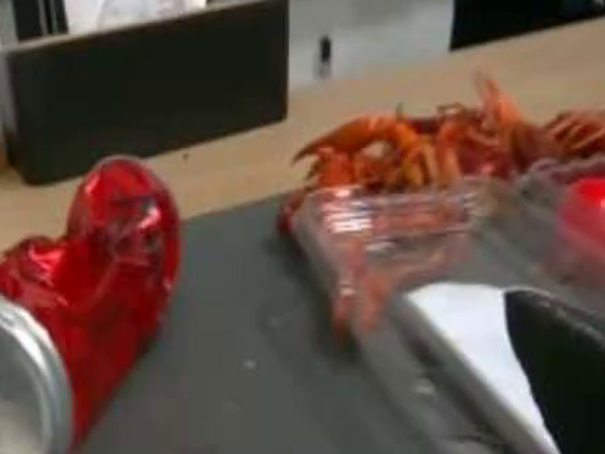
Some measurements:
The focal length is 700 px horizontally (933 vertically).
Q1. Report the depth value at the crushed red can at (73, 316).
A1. About 283 mm.

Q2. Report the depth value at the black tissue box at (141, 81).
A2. About 581 mm.

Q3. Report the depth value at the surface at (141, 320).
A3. About 336 mm.

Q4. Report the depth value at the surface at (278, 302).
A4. About 390 mm.

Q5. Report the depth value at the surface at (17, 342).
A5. About 251 mm.

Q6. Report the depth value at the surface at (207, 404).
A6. About 311 mm.

